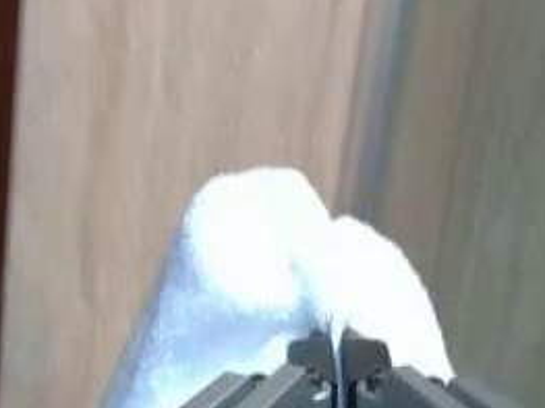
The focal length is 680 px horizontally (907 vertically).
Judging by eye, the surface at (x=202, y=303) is 19.0cm from the camera.
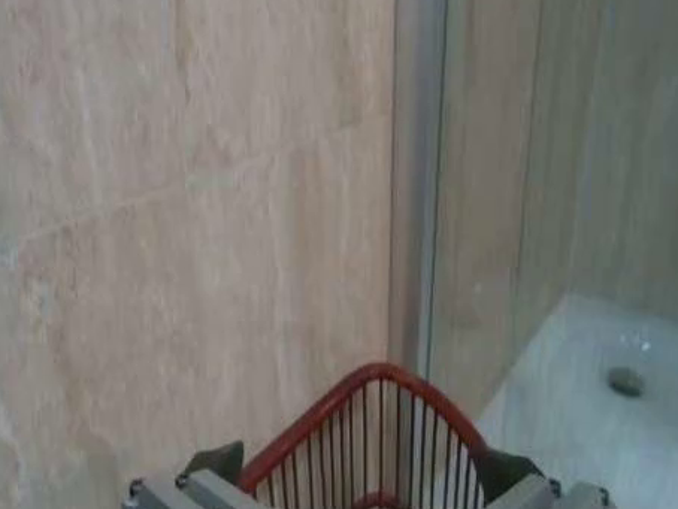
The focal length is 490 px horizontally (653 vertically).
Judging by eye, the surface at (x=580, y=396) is 44.4cm from the camera.
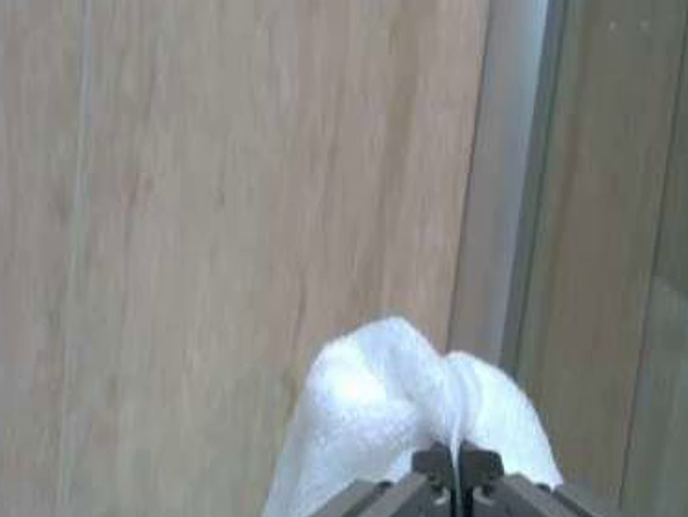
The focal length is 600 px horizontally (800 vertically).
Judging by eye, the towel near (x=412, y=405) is 19.3cm from the camera.
